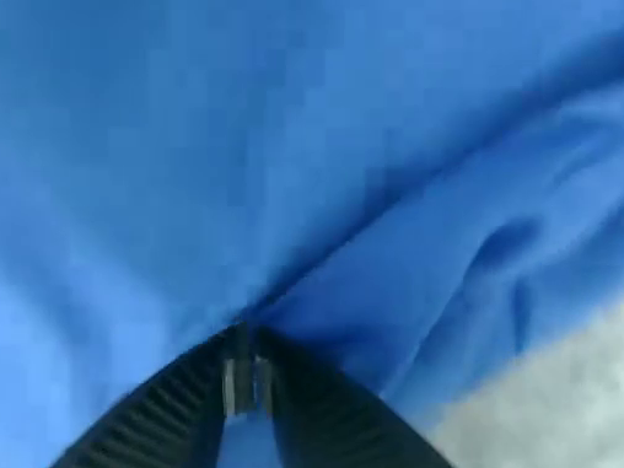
Query: Order the spot at (333, 387) and the spot at (20, 348) by distance to the camera: which is closest? Use a full sentence.
Result: Between the spot at (333, 387) and the spot at (20, 348), the one more in the foreground is the spot at (333, 387).
Query: Is the spot at (167, 86) less than 20 cm away from where the picture was taken? Answer yes or no.
Result: Yes
Query: How far do you reckon the spot at (408, 258) is from the spot at (57, 240)? A rough figure will do. Use a full sentence.
Result: The actual distance between the spot at (408, 258) and the spot at (57, 240) is close to 8 cm.
Query: How far off is the spot at (236, 380) from whoever took this picture? A rough figure will do. Use a full sentence.
Result: The image puts the spot at (236, 380) at a depth of 12 cm.
Query: Give the 3D distance separating the spot at (518, 203) and the spot at (236, 380). A rough figure will do. Use a full sentence.
Result: The distance from the spot at (518, 203) to the spot at (236, 380) is 7 cm.
Query: Estimate the camera's range to the spot at (518, 203). A rough figure will do. Use a full sentence.
Result: The range from the camera to the spot at (518, 203) is 13 cm.
Query: Looking at this photo, what's the depth of the spot at (408, 258)? A rough figure will do. Use a full sentence.
Result: The spot at (408, 258) appears at a camera distance of 13 cm.
Query: How far away does the spot at (57, 240) sit from the point where this was shot? A rough figure will do. Use a full sentence.
Result: The spot at (57, 240) has a depth from the camera of 12 cm.
